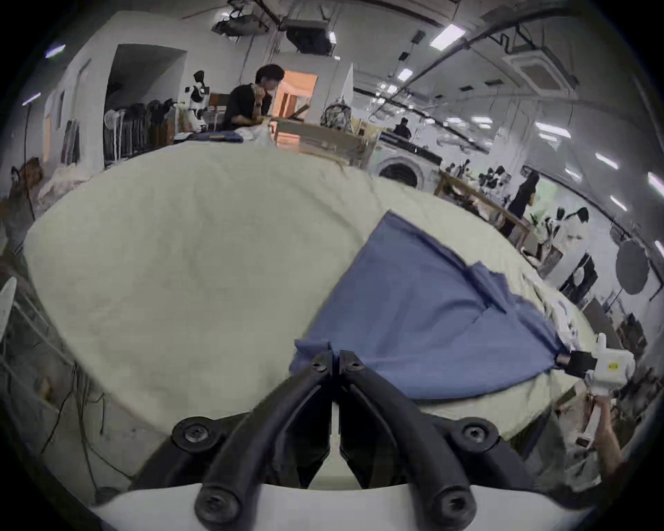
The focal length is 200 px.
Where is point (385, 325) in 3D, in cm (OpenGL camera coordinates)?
(6.7, -7.5, -23.5)

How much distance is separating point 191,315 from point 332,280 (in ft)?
0.613

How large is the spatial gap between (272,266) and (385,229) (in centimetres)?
27.2

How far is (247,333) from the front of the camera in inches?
7.42

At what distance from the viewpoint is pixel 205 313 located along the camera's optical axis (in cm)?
18.6

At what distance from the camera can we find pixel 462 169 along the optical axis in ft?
17.309

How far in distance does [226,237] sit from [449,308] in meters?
0.371

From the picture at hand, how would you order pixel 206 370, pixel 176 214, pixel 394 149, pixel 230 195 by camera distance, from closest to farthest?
1. pixel 206 370
2. pixel 176 214
3. pixel 230 195
4. pixel 394 149

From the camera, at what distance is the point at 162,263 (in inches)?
8.10

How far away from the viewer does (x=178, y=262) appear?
0.711ft

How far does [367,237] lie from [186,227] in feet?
1.088

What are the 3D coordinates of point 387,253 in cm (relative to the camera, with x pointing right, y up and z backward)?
(10.2, 2.4, -35.5)

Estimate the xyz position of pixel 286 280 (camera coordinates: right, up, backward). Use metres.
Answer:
(-0.060, -0.019, -0.253)

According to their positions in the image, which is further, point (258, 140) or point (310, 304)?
point (258, 140)

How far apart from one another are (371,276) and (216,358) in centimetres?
23.6

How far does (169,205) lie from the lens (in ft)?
0.943

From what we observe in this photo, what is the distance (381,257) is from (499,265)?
533mm

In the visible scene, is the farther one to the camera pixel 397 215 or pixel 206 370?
pixel 397 215

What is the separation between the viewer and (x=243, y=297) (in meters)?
0.217

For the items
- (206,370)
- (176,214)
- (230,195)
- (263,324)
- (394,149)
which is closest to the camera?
(206,370)

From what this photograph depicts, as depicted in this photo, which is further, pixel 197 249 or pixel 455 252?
pixel 455 252

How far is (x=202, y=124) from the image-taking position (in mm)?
2386

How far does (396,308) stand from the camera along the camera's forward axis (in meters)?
0.257
